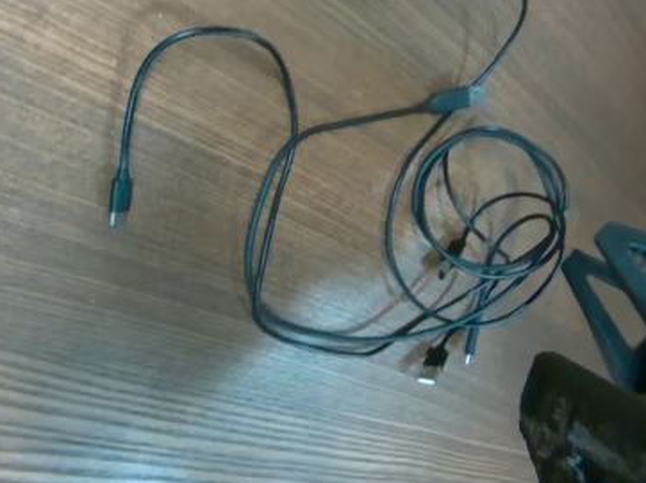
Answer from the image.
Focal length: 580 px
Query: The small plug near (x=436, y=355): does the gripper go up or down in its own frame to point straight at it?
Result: down
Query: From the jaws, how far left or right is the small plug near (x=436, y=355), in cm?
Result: 13.4 right
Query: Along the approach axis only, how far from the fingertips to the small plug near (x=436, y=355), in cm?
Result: 25.0
